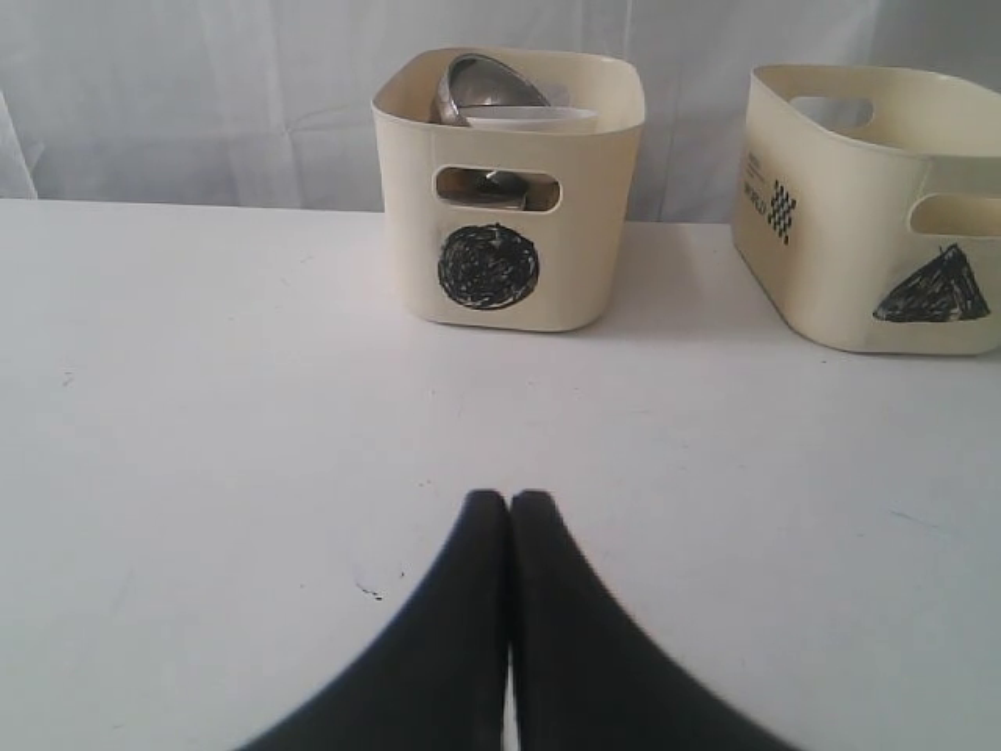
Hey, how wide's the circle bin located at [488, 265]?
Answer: It's about 18.2 cm across.
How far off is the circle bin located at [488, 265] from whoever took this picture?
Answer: It's about 56.5 cm away.
